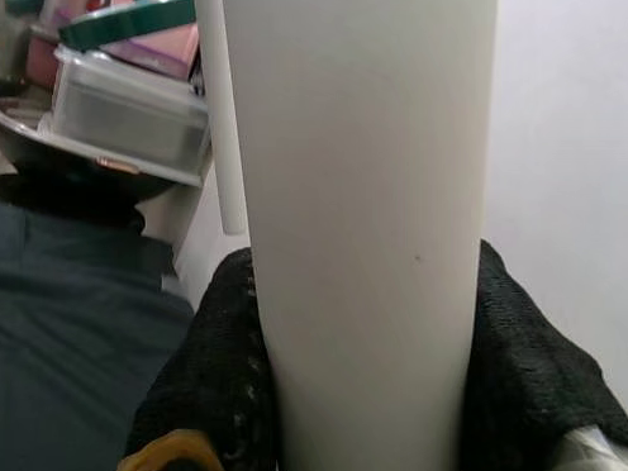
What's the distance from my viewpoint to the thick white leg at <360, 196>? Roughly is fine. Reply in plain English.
The camera sees the thick white leg at <360, 196> at a depth of 56 millimeters.
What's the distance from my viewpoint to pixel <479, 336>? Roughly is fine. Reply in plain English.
The camera sees pixel <479, 336> at a depth of 66 millimeters.
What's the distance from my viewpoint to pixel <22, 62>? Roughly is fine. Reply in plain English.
The camera sees pixel <22, 62> at a depth of 893 millimeters.
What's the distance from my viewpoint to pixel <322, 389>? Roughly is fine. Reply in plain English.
The camera sees pixel <322, 389> at a depth of 62 millimeters.
